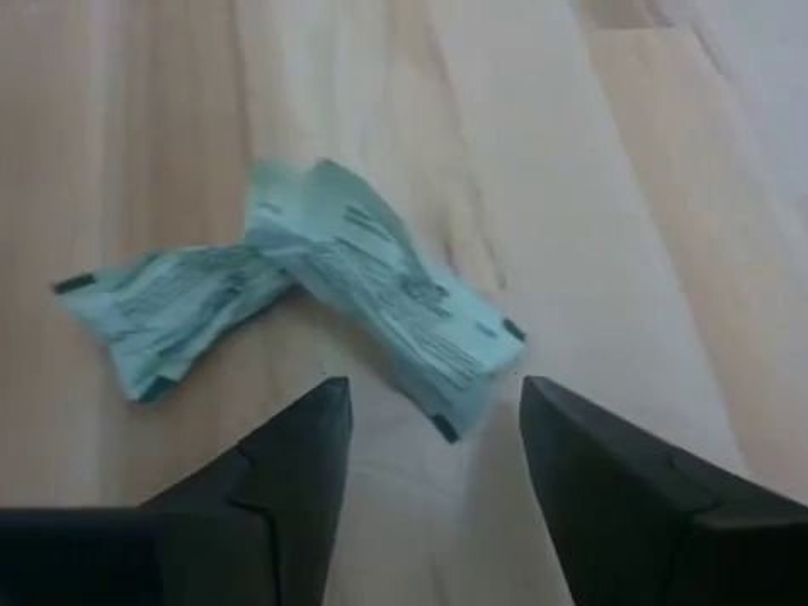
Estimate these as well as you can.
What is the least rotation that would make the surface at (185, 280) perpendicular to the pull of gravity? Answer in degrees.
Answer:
28
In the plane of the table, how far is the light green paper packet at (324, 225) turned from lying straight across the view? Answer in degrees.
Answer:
39
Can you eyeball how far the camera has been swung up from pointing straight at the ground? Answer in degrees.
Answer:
23
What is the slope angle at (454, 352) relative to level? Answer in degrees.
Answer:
15
